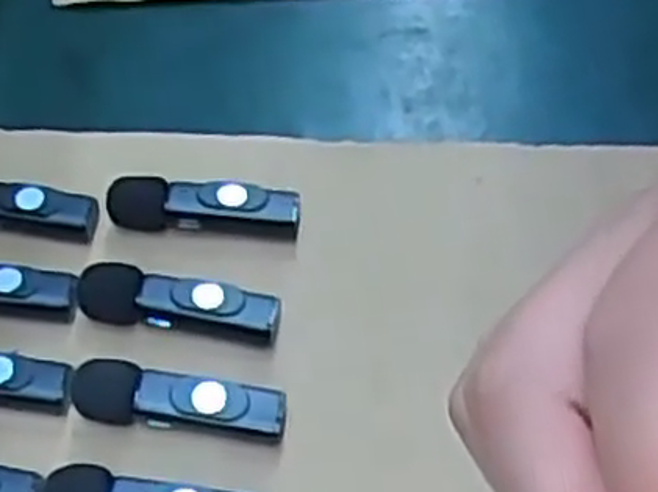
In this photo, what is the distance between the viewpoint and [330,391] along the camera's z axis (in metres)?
0.35

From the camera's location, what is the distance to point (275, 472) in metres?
0.33

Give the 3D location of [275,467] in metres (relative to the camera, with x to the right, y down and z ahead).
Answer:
(-0.016, 0.066, 0.333)

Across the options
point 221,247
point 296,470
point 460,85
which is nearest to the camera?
point 296,470

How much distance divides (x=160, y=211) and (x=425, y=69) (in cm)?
11.9

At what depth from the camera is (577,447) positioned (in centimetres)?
18.3

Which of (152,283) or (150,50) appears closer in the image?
(152,283)

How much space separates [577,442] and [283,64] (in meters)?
0.27

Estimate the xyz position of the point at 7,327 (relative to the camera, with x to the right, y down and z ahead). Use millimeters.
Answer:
(-108, 27, 364)

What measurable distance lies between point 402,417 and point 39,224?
5.50 inches

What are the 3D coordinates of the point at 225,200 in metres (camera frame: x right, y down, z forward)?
(-0.035, -0.015, 0.371)

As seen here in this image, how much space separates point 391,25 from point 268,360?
0.514 ft

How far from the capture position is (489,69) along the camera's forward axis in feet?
1.39

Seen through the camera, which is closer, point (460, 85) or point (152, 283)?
point (152, 283)

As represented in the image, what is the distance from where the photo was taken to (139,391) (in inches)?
13.21

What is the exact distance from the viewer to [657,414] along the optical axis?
0.537 ft

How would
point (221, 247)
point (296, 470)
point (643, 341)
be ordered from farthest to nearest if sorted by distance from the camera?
point (221, 247), point (296, 470), point (643, 341)

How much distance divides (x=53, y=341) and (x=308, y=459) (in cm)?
9.5

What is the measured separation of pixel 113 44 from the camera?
17.09 inches

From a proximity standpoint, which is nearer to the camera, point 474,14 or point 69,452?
point 69,452

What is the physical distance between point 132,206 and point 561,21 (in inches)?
7.13

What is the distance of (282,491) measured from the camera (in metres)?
0.33

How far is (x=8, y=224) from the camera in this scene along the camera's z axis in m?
0.38
